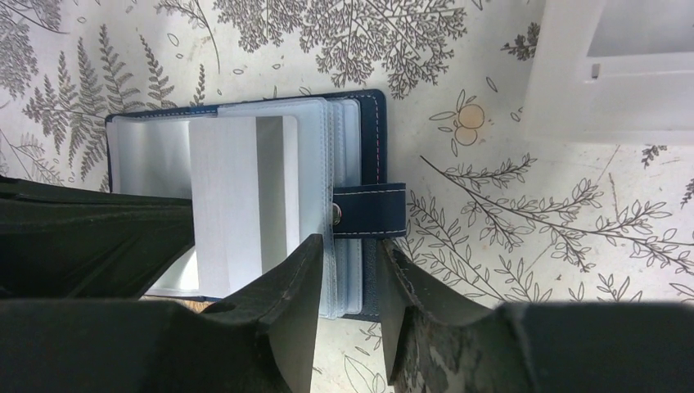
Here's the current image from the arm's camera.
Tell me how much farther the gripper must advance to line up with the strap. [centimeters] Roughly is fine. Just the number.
1
